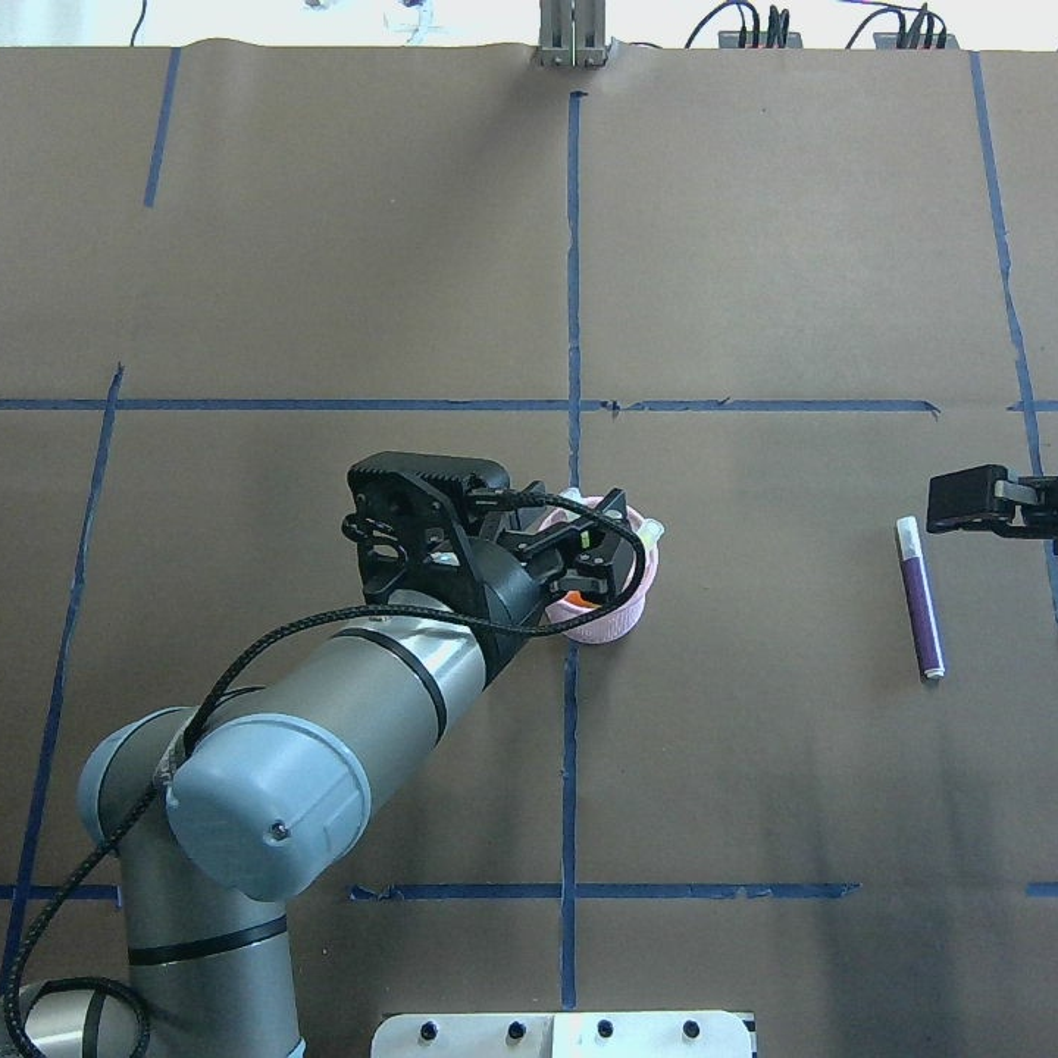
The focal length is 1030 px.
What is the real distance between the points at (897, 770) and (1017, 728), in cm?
10.1
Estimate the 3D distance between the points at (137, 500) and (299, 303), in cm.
22.6
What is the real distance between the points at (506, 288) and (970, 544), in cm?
46.5
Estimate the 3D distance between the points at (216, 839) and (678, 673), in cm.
44.3
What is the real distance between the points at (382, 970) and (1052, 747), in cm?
52.9
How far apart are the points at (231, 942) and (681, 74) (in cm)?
88.4
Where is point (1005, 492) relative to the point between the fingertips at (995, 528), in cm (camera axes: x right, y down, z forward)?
-3.7, -1.9, -10.9
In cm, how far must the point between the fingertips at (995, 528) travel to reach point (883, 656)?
18.3
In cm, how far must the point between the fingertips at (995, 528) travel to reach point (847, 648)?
18.6
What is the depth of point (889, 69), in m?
1.030
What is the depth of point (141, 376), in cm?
89.9
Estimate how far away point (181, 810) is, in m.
0.434
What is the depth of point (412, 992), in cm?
73.1
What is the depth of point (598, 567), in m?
0.577
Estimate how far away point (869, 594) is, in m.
0.838
